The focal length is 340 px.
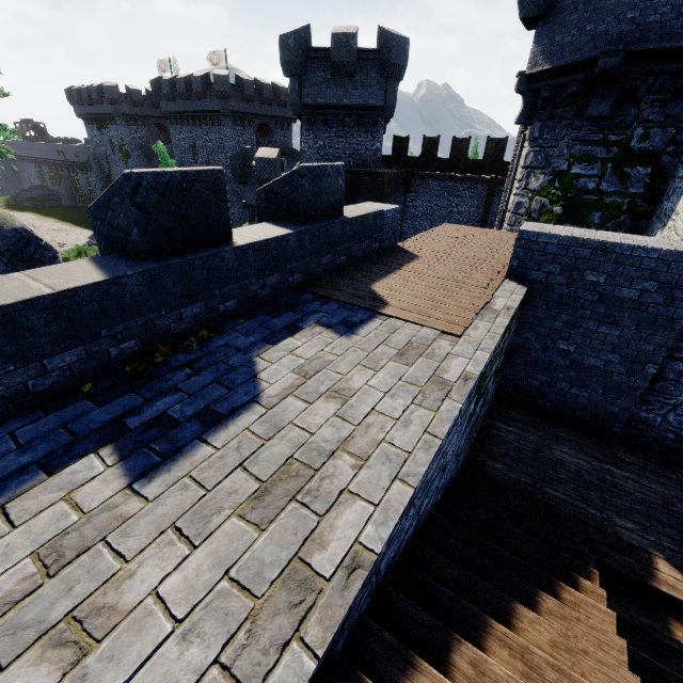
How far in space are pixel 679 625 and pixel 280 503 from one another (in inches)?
231

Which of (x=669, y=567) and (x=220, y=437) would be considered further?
(x=669, y=567)

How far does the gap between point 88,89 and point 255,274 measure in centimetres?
5707

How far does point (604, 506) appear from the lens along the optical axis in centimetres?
580

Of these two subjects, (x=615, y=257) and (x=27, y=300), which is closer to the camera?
(x=27, y=300)

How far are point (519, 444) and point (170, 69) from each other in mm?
62033

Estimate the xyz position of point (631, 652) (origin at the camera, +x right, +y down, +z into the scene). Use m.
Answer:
(5.60, 6.01, 6.60)

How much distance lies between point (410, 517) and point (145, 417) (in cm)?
263

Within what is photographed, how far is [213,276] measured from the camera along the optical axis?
4.70m

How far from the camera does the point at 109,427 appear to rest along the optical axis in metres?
3.21

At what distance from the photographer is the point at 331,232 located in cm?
665

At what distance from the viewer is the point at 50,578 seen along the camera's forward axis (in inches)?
81.7

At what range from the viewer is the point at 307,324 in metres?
5.12

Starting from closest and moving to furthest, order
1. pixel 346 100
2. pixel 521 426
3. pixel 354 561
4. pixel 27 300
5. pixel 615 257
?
pixel 354 561 → pixel 27 300 → pixel 615 257 → pixel 521 426 → pixel 346 100

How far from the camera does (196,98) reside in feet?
110

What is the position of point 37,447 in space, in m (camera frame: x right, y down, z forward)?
(-2.62, 0.91, 2.94)

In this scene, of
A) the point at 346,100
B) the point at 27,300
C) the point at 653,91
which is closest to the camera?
the point at 27,300

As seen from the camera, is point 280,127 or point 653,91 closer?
point 653,91

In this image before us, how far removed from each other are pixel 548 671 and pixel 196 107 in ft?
145

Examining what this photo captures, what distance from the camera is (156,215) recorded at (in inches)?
161

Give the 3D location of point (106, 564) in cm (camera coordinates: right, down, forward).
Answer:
(-148, 140, 215)

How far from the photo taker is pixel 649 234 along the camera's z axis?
877 centimetres

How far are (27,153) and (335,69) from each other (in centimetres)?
8153
